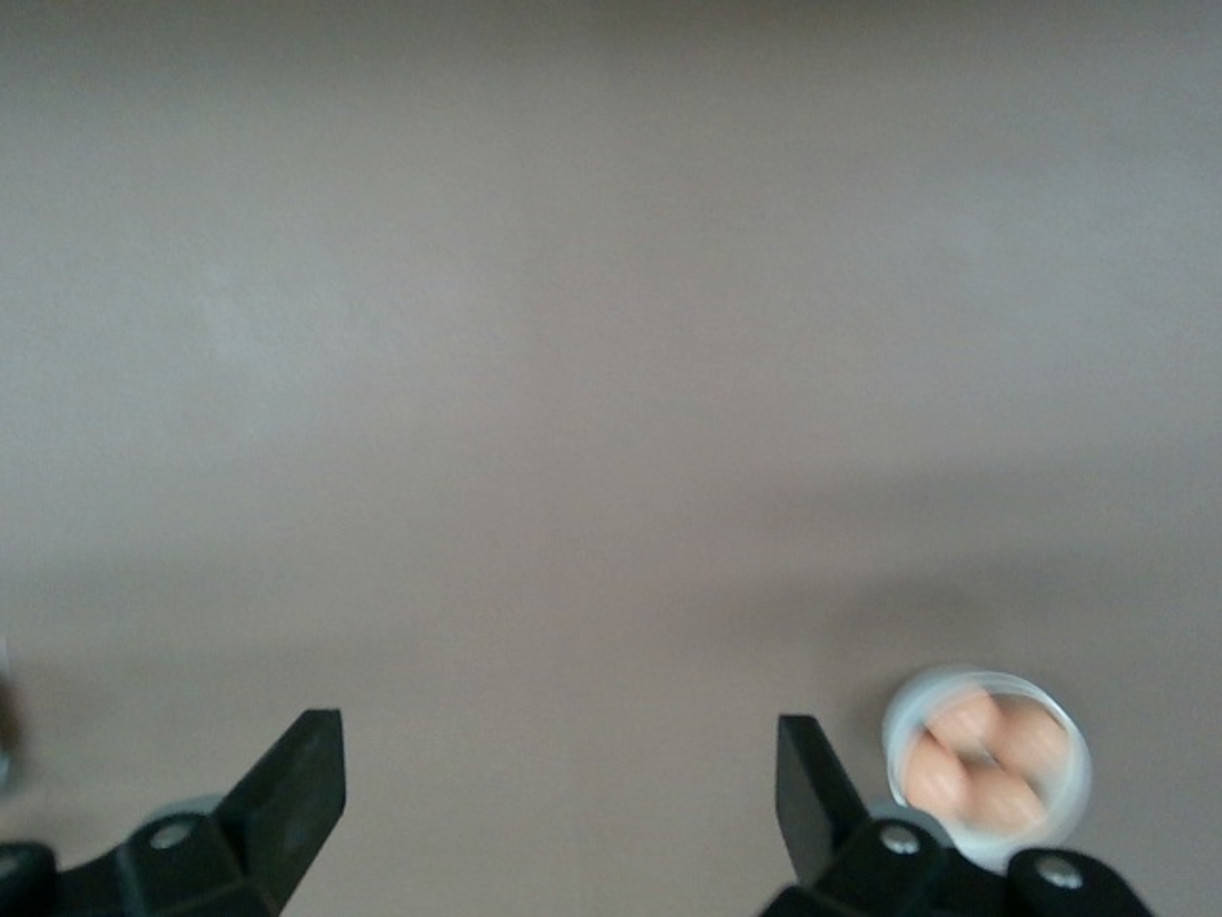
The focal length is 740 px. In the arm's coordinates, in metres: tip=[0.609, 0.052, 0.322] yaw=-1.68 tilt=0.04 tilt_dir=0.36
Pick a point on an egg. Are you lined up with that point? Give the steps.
Egg: pixel (936, 774)
Going straight down, the gripper lands at: (603, 511)
Error right in the image: about 0.210 m
Error up in the image: about -0.164 m
Image right, in the arm's axes = (cos(yaw), sin(yaw)) = (cos(-1.68), sin(-1.68)) = (-0.109, -0.994)
Image up, in the arm's axes = (-sin(yaw), cos(yaw)) = (0.994, -0.109)
Move = error right * image right + error up * image up = 0.210 * (-0.109, -0.994) + (-0.164) * (0.994, -0.109) = (-0.186, -0.191) m
Goal = tip + move = (0.609, 0.052) + (-0.186, -0.191) = (0.423, -0.139) m
Length of the move = sqrt((-0.186)^2 + (-0.191)^2) = 0.267 m
Lined up (within 0.02 m)? 0.267 >= 0.02, so no
